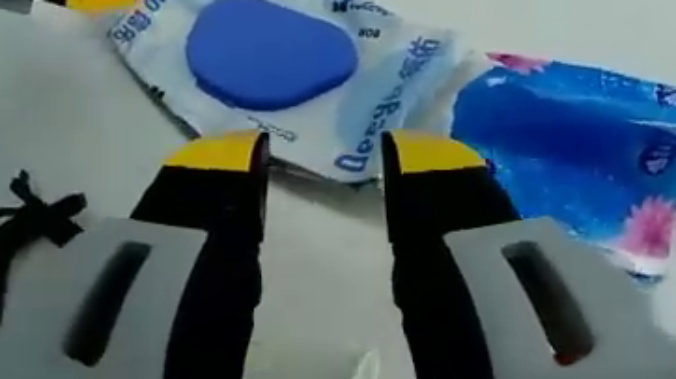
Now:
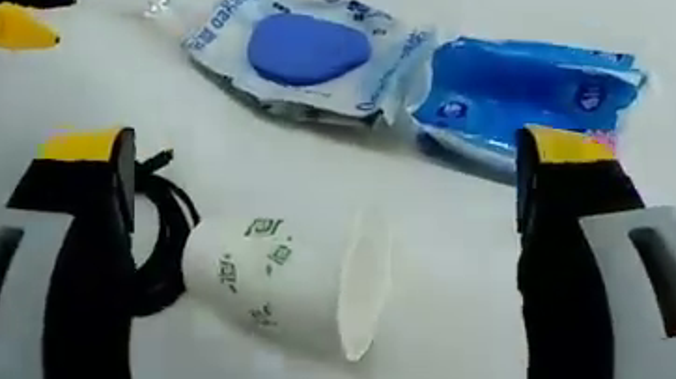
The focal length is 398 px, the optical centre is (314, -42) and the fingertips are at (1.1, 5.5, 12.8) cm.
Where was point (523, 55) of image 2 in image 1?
[586, 99]
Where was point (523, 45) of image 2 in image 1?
[572, 72]
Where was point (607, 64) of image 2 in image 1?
out of view
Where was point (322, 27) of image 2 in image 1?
[289, 20]
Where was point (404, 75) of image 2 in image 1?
[410, 113]
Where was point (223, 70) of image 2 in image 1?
[152, 76]
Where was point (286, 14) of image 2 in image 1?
out of view
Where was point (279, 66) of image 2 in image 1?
[227, 77]
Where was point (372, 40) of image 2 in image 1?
[358, 44]
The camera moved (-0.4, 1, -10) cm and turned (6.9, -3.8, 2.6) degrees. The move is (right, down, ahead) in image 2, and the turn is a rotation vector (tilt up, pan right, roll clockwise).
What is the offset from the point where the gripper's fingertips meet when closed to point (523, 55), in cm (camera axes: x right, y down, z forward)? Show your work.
In image 1: (586, 99)
Lens distortion: too large to triangulate
Depth ≈ 20.7 cm
Right of the camera ≈ 12.3 cm
Down from the camera ≈ 5.7 cm
From the fingertips = (right, down, depth) - fingertips = (12.3, 5.7, 20.7) - (1.1, 5.5, 12.8) = (11.2, 0.2, 7.9) cm
Would the fingertips close on that exact spot? no
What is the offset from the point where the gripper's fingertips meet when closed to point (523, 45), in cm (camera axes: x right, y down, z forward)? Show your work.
In image 1: (572, 72)
Lens distortion: too large to triangulate
Depth ≈ 21.5 cm
Right of the camera ≈ 12.7 cm
Down from the camera ≈ 5.3 cm
From the fingertips = (right, down, depth) - fingertips = (12.7, 5.3, 21.5) - (1.1, 5.5, 12.8) = (11.6, -0.2, 8.7) cm
Would the fingertips close on that exact spot? no
